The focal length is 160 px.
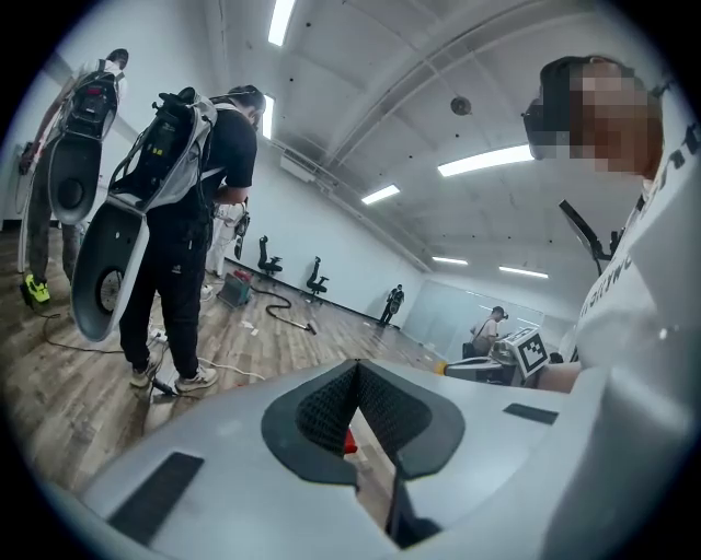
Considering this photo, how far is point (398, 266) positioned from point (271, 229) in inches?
172.48

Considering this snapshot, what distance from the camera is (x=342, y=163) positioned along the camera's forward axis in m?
3.640

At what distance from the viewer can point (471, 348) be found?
226.6 centimetres

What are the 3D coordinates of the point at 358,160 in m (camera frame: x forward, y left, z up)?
(3.418, -0.091, 2.813)

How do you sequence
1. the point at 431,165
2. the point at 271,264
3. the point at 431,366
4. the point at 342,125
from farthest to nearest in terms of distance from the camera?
1. the point at 271,264
2. the point at 431,366
3. the point at 431,165
4. the point at 342,125

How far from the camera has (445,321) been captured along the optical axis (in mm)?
5097

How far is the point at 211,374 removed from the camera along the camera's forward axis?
0.760 m

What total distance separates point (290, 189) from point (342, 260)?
249.3 cm

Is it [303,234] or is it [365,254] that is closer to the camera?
[303,234]

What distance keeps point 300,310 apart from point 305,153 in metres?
3.872

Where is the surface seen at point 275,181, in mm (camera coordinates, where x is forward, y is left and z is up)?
(3719, 2066, 2572)

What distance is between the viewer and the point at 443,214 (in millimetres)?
4067

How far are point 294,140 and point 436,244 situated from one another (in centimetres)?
556.7

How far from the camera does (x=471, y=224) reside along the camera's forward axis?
3.808 metres

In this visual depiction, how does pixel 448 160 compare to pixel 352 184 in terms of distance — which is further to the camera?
pixel 352 184

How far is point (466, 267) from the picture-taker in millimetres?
5266

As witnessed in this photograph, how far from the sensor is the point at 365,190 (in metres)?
4.455

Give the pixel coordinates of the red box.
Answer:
(349, 443)
